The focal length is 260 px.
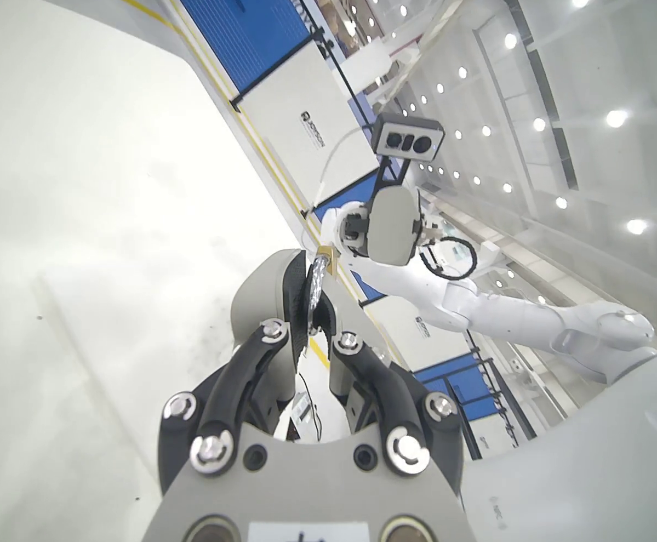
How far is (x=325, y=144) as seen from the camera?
9.437ft

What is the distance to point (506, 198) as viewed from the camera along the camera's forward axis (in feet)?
19.647

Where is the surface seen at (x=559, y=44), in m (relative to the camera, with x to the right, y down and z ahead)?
(3.477, -3.404, 3.657)

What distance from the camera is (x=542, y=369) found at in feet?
15.314

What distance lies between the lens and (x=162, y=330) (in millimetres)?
236

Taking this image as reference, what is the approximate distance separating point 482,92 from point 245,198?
21.727ft

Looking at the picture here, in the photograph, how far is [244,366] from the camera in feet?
0.256

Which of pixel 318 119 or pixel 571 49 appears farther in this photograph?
pixel 571 49

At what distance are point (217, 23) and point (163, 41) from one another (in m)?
0.734

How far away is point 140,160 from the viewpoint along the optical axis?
0.303 meters

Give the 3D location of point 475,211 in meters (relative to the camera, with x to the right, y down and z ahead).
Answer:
(3.688, -1.499, 6.679)

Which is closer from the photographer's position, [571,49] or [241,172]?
[241,172]

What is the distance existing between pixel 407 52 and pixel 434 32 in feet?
2.356

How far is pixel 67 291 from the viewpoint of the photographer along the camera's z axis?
0.177 metres

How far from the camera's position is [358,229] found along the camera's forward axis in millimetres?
235

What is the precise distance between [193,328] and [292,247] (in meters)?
0.416

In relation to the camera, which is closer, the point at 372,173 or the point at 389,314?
the point at 372,173
